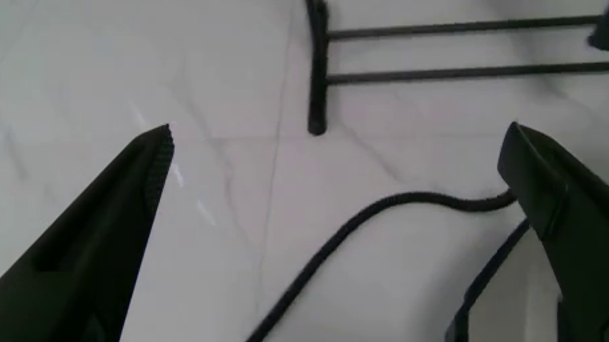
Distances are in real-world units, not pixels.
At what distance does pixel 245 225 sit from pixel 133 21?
2.342 feet

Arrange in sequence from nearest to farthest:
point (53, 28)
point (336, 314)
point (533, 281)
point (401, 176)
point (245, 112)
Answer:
point (533, 281) < point (336, 314) < point (401, 176) < point (245, 112) < point (53, 28)

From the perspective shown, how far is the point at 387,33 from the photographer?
101.8cm

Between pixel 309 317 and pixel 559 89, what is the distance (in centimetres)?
68.3

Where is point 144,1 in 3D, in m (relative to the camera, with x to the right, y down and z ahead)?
(-0.456, -0.483, 1.200)

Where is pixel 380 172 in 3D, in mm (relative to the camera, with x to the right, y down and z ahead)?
(148, 2, 843)

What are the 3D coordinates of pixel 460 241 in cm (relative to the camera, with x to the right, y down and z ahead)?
(27.2, 12.3, 75.7)

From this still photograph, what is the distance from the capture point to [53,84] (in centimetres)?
107.2

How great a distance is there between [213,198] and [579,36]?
87.7cm

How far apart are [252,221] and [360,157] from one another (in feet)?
0.81

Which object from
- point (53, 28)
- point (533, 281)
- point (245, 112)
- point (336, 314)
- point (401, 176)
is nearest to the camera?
point (533, 281)

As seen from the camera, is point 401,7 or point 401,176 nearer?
point 401,176

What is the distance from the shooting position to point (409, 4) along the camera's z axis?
3.506ft

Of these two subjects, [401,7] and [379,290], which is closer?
[379,290]

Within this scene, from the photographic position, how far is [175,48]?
1089 millimetres

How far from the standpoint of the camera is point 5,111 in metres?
1.04

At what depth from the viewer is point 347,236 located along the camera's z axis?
783 millimetres

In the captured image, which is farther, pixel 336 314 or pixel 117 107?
pixel 117 107

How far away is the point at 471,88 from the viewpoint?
916 mm

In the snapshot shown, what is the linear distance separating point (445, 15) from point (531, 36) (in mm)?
200

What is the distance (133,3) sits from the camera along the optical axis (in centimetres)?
120.1

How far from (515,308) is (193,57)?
2.925ft

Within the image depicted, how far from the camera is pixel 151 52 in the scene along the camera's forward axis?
3.577 feet
